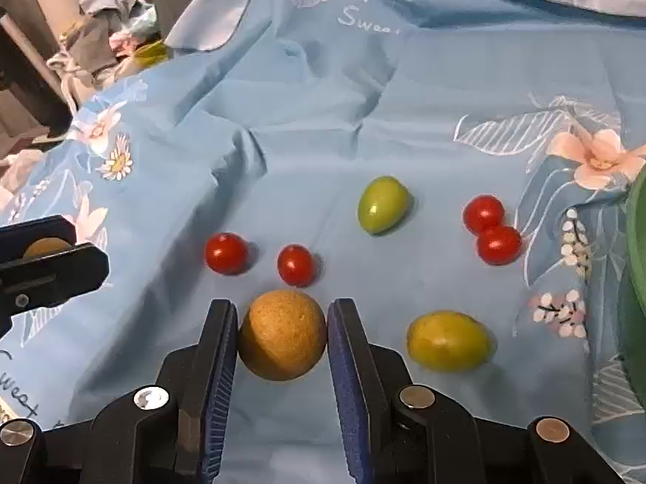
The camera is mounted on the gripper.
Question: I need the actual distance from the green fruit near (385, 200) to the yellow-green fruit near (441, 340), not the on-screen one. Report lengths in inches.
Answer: 4.7 inches

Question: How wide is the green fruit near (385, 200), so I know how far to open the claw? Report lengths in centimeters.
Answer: 4.1 centimeters

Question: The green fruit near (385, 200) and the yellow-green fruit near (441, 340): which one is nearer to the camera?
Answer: the yellow-green fruit

